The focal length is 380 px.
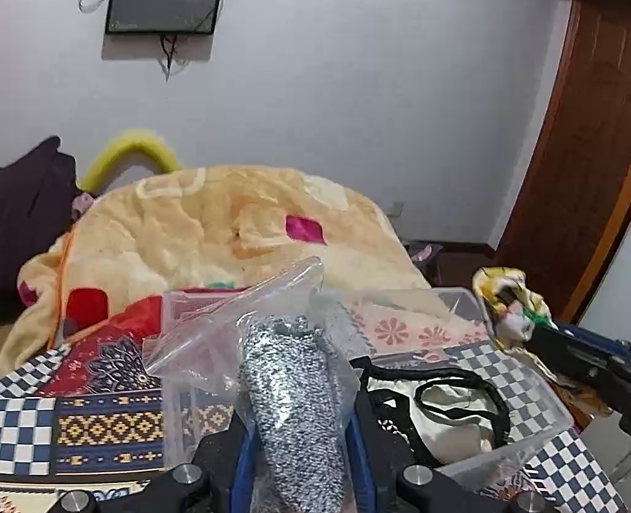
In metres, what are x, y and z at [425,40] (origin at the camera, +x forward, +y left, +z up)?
(1.511, -0.513, 1.029)

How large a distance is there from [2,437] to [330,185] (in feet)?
2.73

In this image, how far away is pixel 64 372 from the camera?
0.991 ft

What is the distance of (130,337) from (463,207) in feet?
6.98

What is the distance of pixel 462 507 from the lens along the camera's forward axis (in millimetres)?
60

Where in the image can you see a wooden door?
[604,115]

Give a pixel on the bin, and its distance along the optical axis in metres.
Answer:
(538, 439), 0.183 metres

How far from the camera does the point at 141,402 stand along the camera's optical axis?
0.24m

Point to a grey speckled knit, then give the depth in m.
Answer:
(295, 409), 0.097 m

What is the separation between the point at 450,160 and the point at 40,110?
76.62 inches

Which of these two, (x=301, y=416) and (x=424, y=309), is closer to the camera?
(x=301, y=416)

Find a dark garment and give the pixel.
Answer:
[16,224]

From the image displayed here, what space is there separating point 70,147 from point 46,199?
2.460ft

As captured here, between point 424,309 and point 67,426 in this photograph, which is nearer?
point 67,426

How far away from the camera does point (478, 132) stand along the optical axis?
1.90 metres

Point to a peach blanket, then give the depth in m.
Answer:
[230,218], 0.728 m

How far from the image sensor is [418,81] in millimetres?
1616

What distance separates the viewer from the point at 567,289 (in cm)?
178.9

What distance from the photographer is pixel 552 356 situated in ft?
0.47

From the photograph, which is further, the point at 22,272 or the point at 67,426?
the point at 22,272

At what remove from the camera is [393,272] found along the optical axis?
75.0 centimetres

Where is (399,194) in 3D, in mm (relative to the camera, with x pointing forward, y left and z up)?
(1923, -436, 331)
